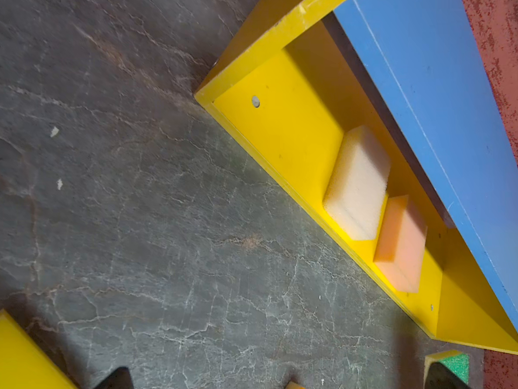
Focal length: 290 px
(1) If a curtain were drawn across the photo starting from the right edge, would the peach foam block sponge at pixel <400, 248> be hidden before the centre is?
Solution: yes
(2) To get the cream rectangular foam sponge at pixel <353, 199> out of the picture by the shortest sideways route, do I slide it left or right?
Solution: right
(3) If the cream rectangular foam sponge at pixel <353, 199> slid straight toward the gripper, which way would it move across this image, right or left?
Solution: left
